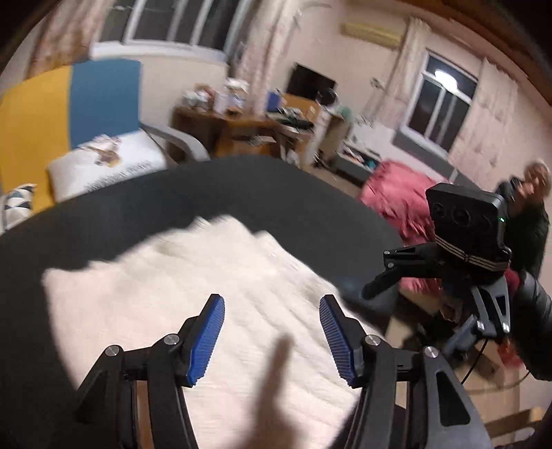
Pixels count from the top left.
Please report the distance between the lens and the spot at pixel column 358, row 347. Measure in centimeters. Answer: 7.1 centimeters.
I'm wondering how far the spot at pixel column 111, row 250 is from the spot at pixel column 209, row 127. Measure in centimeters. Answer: 129.3 centimeters.
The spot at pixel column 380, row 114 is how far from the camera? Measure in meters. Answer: 2.131 meters.
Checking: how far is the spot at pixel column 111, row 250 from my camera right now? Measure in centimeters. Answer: 23.9 centimeters.
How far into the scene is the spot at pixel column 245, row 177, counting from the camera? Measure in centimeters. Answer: 51.0 centimeters.
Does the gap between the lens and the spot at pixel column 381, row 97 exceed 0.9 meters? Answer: Yes.
